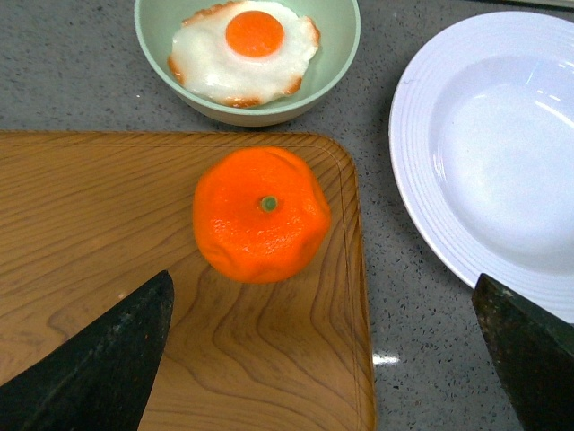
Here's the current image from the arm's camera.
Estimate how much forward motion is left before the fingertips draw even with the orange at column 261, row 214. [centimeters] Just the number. 7.1
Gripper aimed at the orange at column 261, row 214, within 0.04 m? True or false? true
